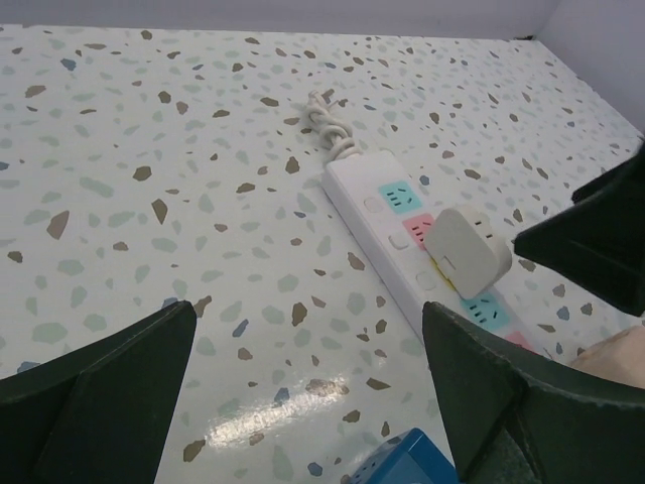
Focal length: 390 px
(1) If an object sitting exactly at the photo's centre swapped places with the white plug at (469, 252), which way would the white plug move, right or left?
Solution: Left.
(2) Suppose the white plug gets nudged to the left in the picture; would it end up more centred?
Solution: Yes.
